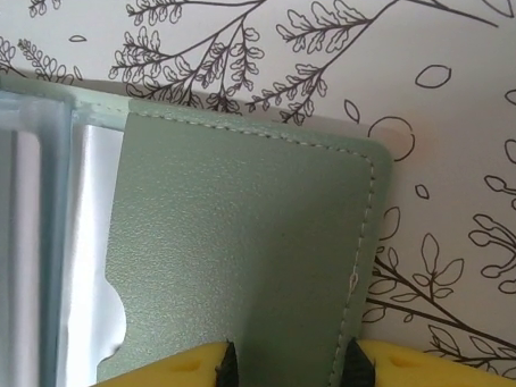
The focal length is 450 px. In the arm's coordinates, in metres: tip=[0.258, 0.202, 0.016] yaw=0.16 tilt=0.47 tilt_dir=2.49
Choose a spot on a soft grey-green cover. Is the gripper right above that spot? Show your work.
Soft grey-green cover: pixel (243, 242)
Where the gripper would land: (298, 358)
Error right in the picture ≈ -0.012 m
Error up in the picture ≈ 0.025 m
Picture right, in the arm's axes = (cos(yaw), sin(yaw)) = (cos(0.16), sin(0.16)) = (0.987, 0.159)
Picture up, in the arm's axes = (-sin(yaw), cos(yaw)) = (-0.159, 0.987)
Move = error right × picture right + error up × picture up = -0.012 × (0.987, 0.159) + 0.025 × (-0.159, 0.987) = (-0.016, 0.023) m
Target = tip + move = (0.258, 0.202) + (-0.016, 0.023) = (0.242, 0.225) m
Distance to move = √((-0.016)² + 0.023²) = 0.028 m
Lined up (within 0.02 m)? 0.028 ≥ 0.02, so no
